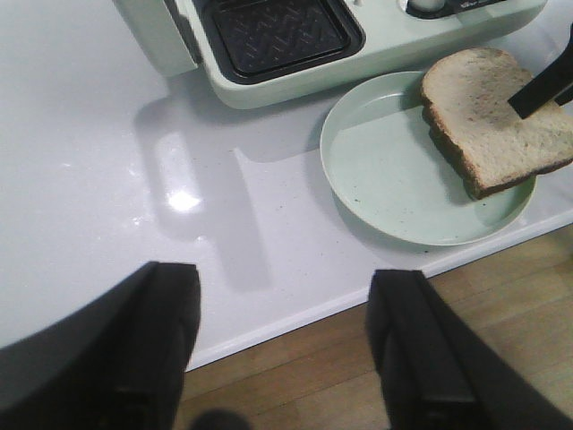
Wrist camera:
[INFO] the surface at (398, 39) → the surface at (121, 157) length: 11.1 inches
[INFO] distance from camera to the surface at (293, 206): 15.2 inches
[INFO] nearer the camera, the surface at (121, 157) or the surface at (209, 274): the surface at (209, 274)
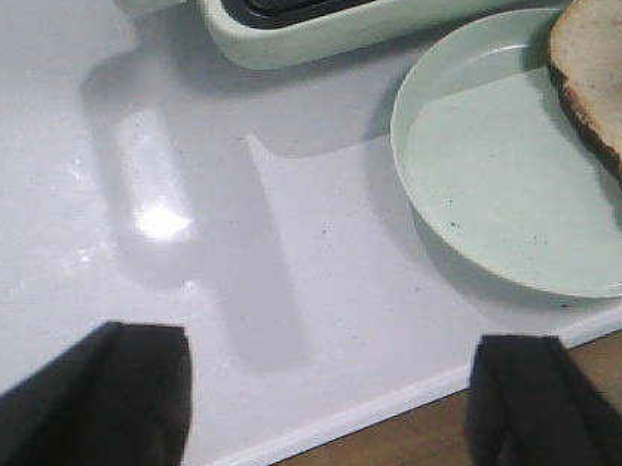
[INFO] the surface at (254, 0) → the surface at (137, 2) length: 3.1 inches
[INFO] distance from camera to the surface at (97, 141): 16.7 inches
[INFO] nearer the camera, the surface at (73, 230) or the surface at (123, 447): the surface at (123, 447)
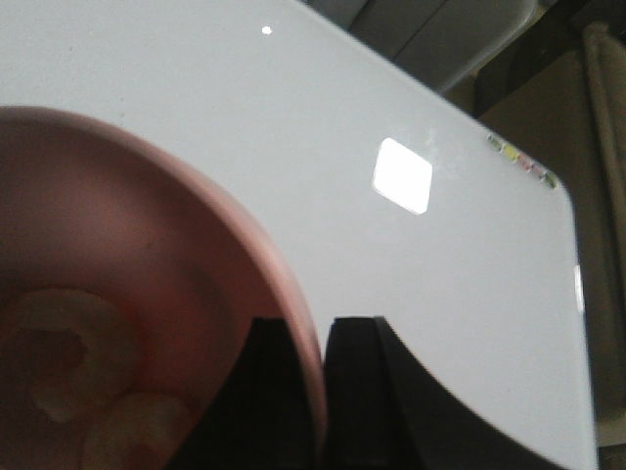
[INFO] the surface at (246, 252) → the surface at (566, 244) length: 26.7 inches
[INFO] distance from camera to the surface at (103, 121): 15.5 inches
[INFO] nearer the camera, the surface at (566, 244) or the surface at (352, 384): the surface at (352, 384)
